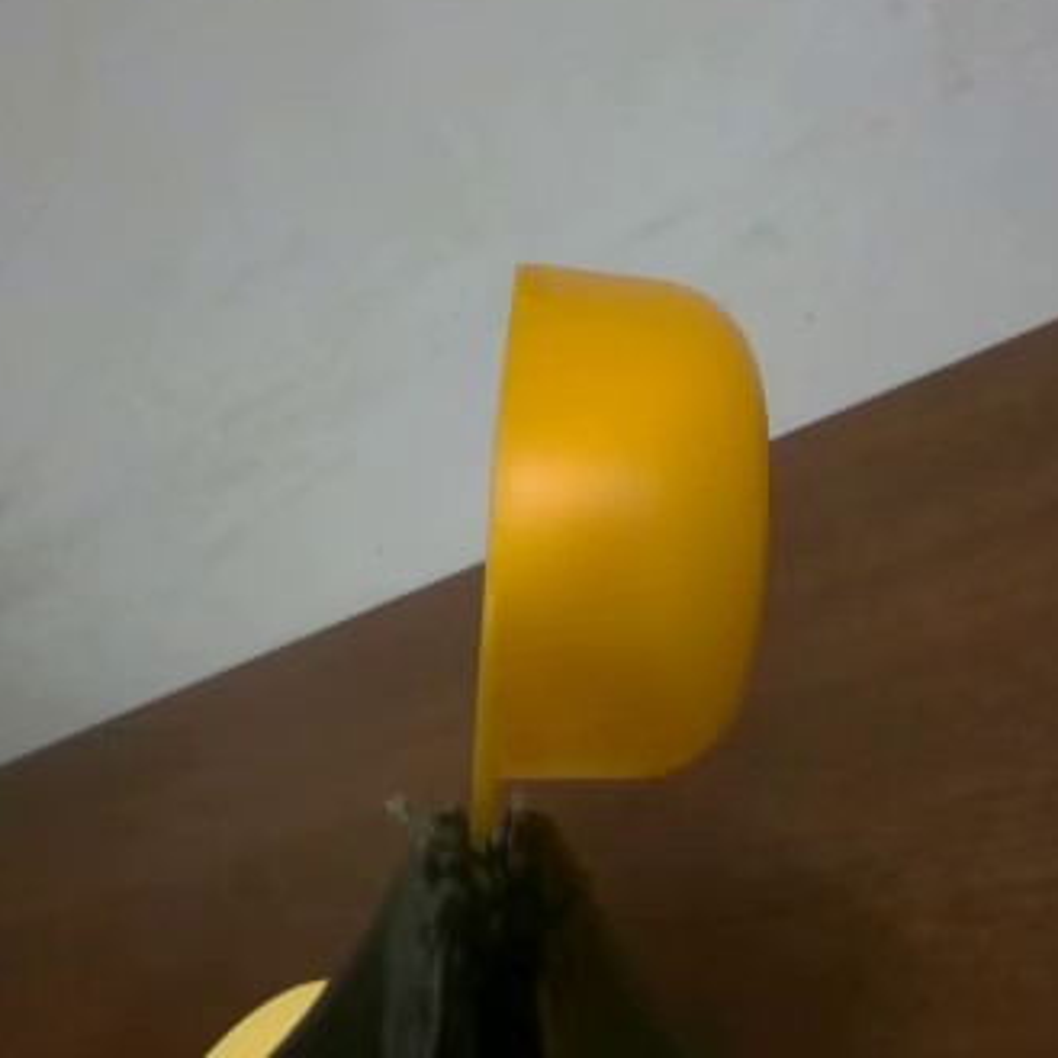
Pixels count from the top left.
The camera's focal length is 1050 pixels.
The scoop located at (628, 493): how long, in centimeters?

around 4.9 cm

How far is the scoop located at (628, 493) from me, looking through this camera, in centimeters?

around 9.2 cm

